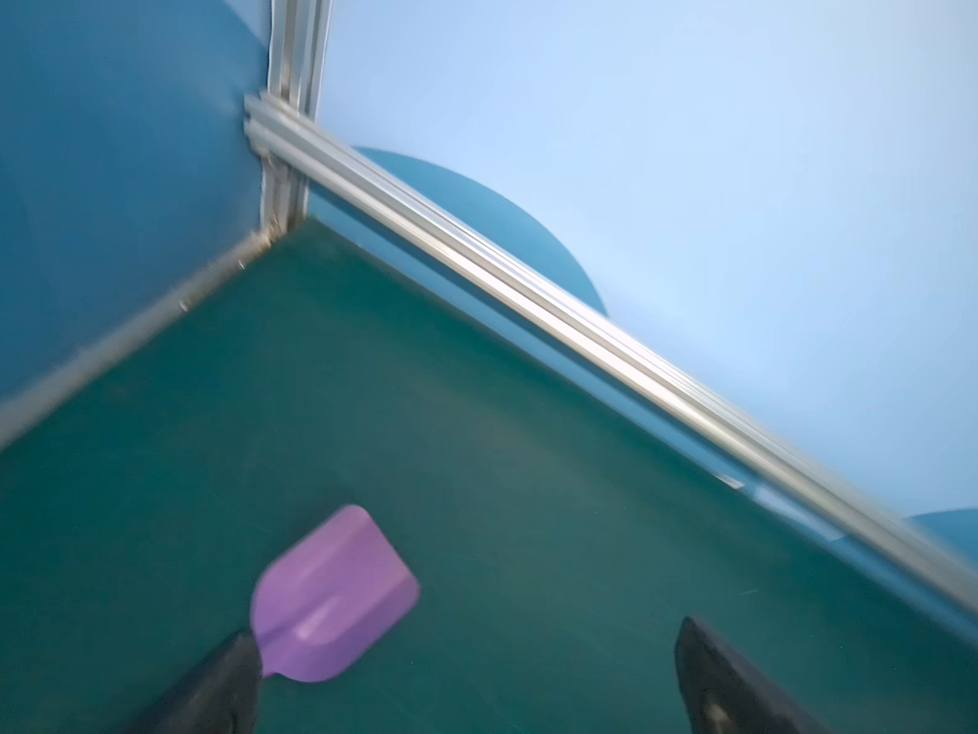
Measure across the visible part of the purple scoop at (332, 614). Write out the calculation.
Physical span ≈ 7.2 cm
Edges: (284, 553), (362, 652)
Span in the image = √((362 − 284)² + (652 − 553)²) = 126 px
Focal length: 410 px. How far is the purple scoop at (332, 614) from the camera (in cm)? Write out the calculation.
Distance = focal length × physical span / span in the image = 410 × 7.2 / 126 = 23.4 cm
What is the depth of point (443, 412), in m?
0.38
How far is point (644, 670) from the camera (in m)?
0.34
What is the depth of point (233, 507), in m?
0.26
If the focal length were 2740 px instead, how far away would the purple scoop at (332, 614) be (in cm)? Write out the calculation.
Distance = focal length × physical span / span in the image = 2740 × 7.2 / 126 = 156.6 cm
